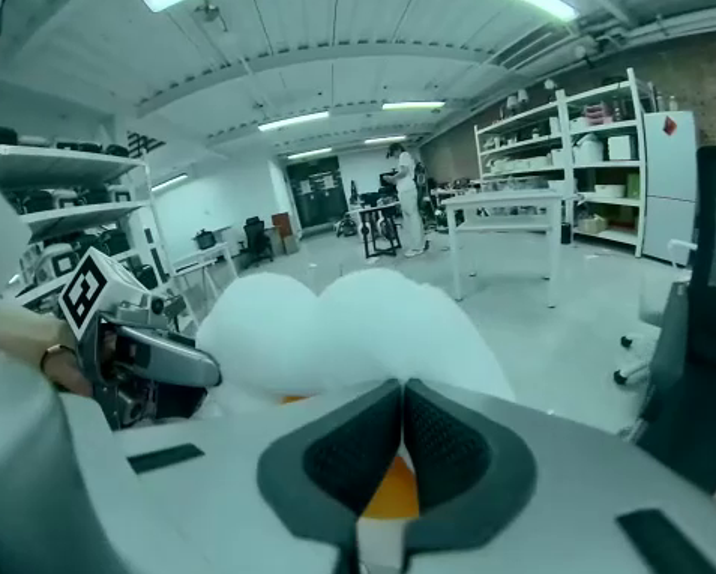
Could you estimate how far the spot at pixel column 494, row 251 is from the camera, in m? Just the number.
2.514
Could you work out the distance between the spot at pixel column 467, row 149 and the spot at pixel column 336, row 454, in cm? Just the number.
569.6
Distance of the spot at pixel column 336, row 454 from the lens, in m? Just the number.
0.073
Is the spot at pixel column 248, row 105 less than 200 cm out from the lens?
Nope.
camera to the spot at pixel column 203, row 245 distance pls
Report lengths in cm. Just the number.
324.0
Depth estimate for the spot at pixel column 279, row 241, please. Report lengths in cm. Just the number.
541.1
